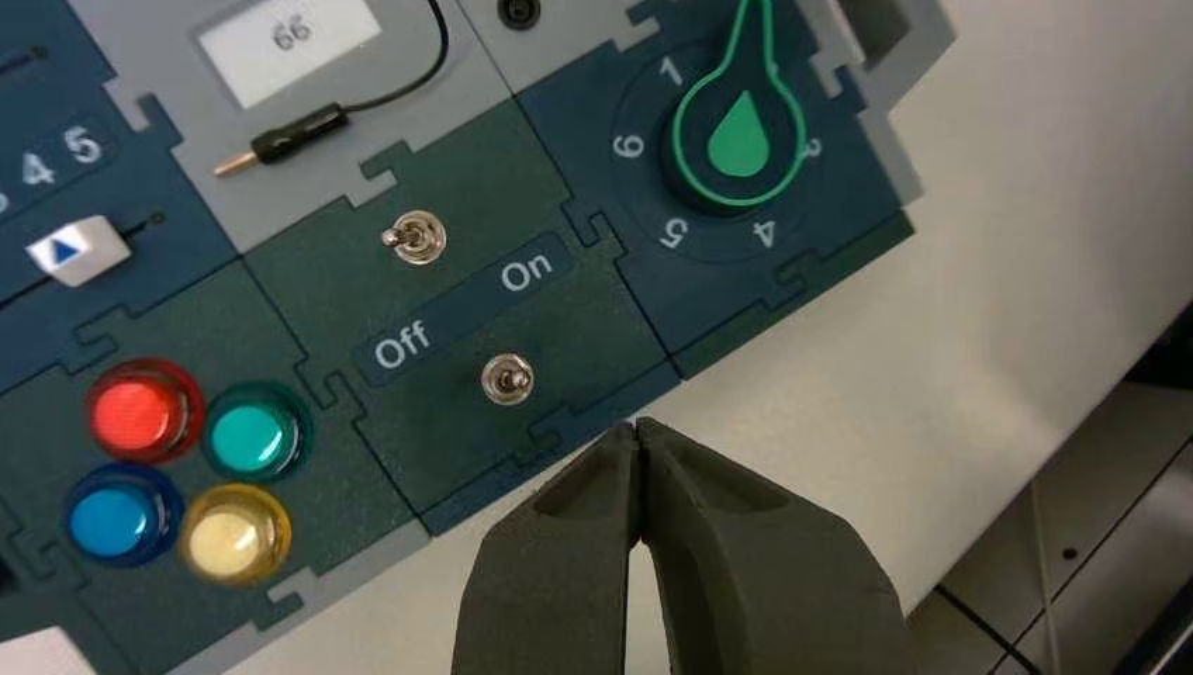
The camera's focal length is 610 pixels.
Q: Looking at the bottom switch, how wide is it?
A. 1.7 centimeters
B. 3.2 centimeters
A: A
